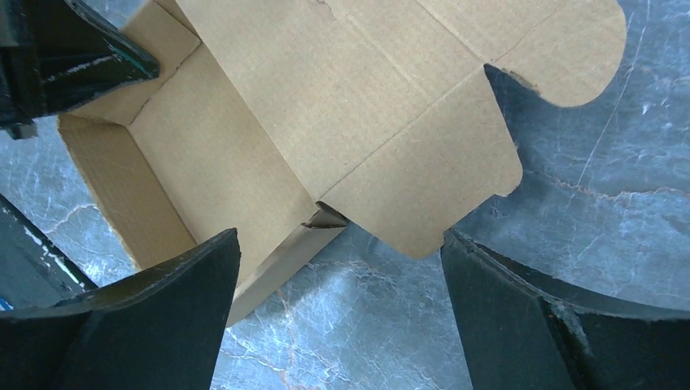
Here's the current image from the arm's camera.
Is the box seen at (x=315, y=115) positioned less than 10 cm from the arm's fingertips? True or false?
true
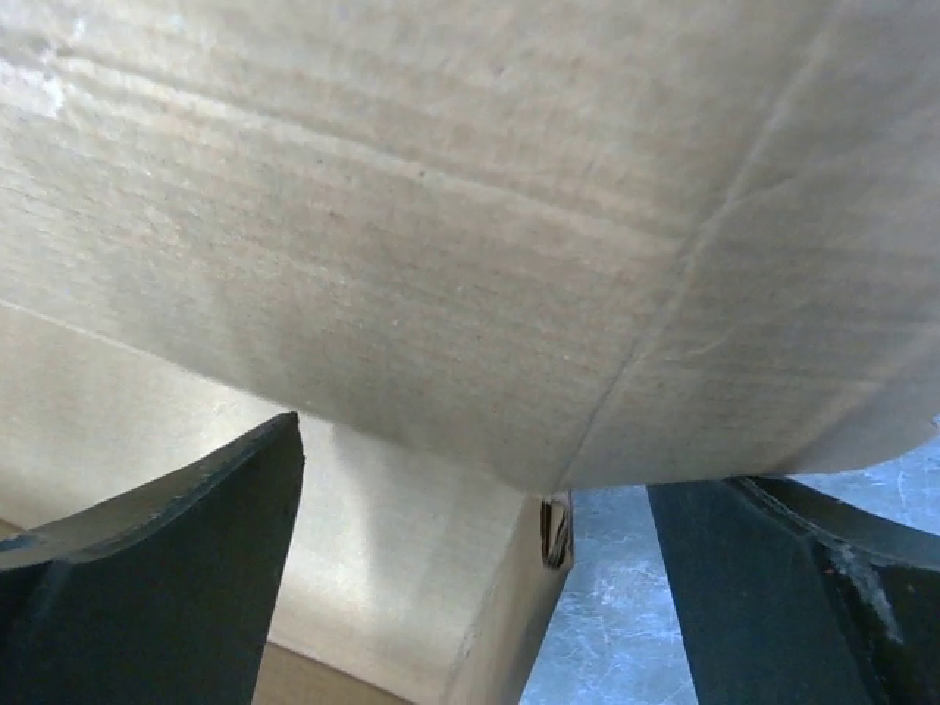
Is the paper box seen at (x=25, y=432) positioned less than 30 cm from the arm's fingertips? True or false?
true
